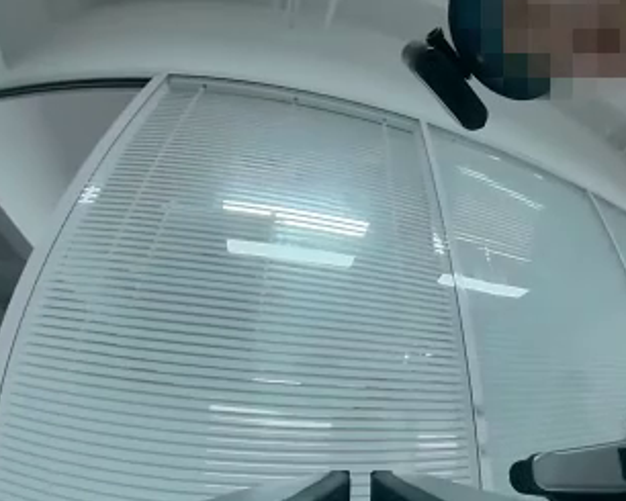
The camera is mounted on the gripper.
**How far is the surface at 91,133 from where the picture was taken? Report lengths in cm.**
about 122.9 cm

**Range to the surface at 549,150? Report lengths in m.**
about 1.485 m

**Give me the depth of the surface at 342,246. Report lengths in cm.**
about 84.4 cm

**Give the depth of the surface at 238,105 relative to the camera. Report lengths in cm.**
about 117.1 cm

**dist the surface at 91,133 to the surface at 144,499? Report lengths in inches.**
about 55.0 in

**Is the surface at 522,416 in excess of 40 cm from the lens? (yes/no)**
yes

